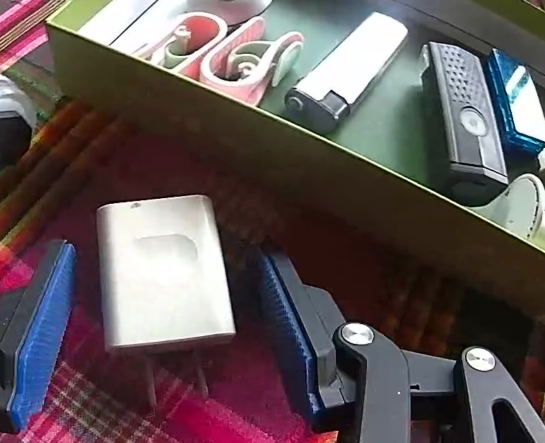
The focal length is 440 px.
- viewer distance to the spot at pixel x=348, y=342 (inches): 3.4
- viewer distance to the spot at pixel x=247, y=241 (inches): 5.4
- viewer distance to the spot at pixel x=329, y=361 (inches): 3.2
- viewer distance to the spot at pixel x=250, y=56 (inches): 6.1
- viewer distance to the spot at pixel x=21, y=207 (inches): 5.0
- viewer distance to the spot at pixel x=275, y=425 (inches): 4.5
